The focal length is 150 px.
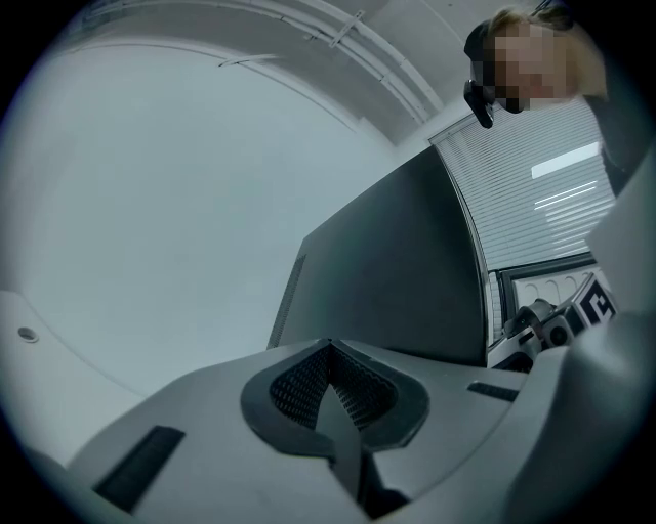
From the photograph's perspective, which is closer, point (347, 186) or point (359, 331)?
point (359, 331)

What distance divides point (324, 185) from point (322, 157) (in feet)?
0.549

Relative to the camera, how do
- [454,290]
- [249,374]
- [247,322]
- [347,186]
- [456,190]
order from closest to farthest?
[249,374] < [454,290] < [456,190] < [247,322] < [347,186]

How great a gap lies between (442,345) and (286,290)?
0.307m

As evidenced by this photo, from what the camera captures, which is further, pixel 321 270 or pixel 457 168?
pixel 457 168

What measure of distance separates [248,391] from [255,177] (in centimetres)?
48.1

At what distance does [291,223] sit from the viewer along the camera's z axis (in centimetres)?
41.1

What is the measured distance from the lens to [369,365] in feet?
0.230

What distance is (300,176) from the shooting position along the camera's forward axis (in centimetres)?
47.3

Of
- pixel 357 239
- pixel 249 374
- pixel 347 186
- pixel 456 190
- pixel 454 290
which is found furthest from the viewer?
pixel 347 186

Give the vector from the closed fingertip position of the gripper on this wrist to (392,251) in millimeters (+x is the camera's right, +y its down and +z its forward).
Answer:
(51, -64, 25)

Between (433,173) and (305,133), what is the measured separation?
2.210 ft

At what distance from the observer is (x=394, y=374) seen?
0.060 meters

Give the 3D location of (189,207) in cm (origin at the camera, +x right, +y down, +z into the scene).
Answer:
(-31.8, -12.9, 27.6)

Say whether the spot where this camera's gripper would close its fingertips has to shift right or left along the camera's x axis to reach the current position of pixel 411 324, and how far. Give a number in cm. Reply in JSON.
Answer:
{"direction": "right", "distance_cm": 4.9}

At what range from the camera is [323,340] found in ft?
0.336

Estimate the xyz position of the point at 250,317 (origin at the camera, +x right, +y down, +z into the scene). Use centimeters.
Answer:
(-16.2, 11.6, 29.9)

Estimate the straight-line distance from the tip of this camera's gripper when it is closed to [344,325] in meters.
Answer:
0.037

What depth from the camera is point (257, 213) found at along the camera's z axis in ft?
1.200

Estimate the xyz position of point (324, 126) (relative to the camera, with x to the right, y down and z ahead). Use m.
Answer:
(-0.013, -0.717, 0.654)

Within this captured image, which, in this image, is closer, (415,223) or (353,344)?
(353,344)

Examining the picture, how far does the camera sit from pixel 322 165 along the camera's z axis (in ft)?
1.798

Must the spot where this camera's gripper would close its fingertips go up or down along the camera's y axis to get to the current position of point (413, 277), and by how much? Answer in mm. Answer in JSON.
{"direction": "up", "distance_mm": 42}

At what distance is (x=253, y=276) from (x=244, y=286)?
0.094ft

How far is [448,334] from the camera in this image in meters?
0.071

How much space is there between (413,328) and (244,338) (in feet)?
1.046

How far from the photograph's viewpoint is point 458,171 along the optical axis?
60.8 centimetres
